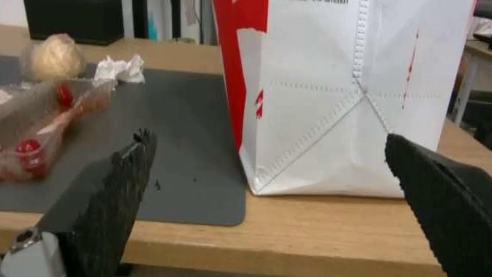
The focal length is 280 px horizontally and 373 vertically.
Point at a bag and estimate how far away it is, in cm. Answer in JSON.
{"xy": [350, 61], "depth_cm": 26.9}
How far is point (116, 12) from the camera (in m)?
0.79
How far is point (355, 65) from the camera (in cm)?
27.0
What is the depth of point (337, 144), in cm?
29.1
